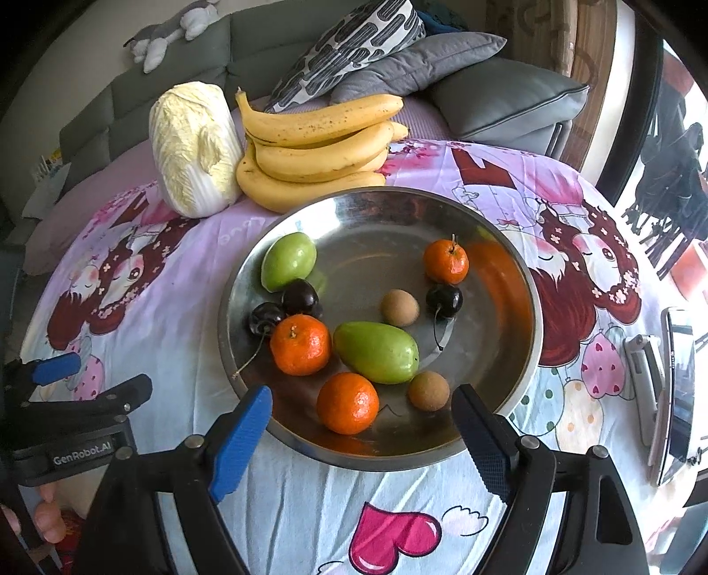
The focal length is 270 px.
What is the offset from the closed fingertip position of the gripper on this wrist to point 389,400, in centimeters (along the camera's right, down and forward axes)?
(1.9, 2.3, 4.3)

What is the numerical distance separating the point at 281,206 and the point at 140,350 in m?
0.21

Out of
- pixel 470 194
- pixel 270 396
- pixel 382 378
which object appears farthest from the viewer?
pixel 470 194

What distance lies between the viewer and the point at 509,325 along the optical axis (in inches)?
7.22

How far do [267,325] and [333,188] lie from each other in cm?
16.9

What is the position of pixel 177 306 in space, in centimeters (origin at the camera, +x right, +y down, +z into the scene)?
(-18.0, -0.4, 22.7)

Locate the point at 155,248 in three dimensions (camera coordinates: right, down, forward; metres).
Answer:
(-0.271, -0.083, 0.280)

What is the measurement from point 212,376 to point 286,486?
100 millimetres

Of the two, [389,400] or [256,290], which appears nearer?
[389,400]

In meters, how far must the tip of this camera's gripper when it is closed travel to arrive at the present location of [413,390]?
0.05

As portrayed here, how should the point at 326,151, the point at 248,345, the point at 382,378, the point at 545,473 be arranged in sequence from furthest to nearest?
1. the point at 326,151
2. the point at 248,345
3. the point at 382,378
4. the point at 545,473

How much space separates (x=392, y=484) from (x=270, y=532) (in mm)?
86

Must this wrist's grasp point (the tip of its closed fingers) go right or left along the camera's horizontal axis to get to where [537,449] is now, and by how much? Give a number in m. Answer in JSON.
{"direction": "right", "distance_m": 0.053}

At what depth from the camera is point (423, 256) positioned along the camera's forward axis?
21.8 cm

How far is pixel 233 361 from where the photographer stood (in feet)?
0.53

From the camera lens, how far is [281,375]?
183 mm

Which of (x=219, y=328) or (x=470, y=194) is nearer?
(x=219, y=328)

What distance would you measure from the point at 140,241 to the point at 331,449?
38.6 cm

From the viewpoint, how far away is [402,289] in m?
0.22

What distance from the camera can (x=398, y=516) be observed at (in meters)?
0.13

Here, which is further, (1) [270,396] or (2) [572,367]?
(2) [572,367]

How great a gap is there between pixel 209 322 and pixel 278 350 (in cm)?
9.3

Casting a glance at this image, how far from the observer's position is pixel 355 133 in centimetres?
26.1

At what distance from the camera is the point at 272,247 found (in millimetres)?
212

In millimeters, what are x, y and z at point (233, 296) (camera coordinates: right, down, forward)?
(-95, -11, 190)

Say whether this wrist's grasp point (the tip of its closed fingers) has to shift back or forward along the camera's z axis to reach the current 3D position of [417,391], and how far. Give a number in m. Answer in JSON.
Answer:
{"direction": "forward", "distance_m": 0.028}

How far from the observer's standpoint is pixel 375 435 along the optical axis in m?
0.16
